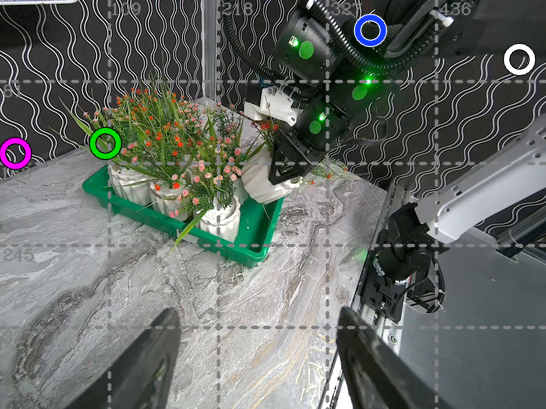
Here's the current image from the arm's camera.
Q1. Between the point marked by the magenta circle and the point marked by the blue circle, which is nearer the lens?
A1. The point marked by the blue circle.

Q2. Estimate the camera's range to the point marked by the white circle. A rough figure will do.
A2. 0.46 m.

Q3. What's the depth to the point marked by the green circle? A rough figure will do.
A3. 0.40 m.

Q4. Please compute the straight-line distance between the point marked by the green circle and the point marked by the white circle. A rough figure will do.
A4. 0.80 m.

